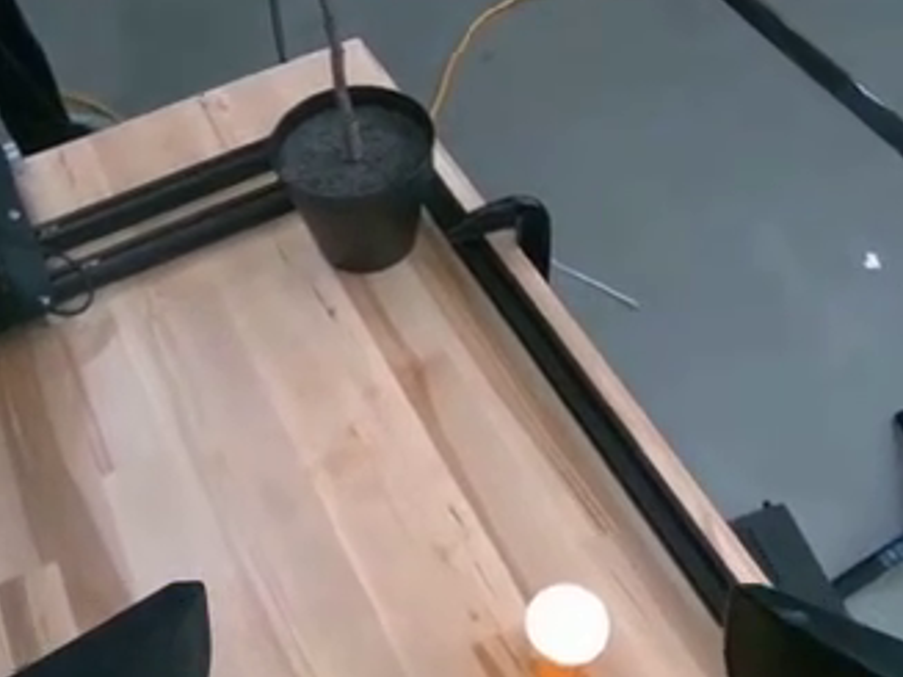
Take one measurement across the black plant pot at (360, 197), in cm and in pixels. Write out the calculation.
Real size ≈ 10.7 cm
Opposite edges: (283, 179), (432, 179)
Size in pixels = 432 - 283 = 149 px
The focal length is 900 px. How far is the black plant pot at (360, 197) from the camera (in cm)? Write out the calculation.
Depth = focal length · real size / size in pixels = 900 · 10.7 / 149 = 64.6 cm
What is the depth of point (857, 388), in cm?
162.2
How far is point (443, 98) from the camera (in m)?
2.109
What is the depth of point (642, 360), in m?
1.690
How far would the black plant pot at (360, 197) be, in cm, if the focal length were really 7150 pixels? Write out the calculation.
Depth = focal length · real size / size in pixels = 7150 · 10.7 / 149 = 513.5 cm
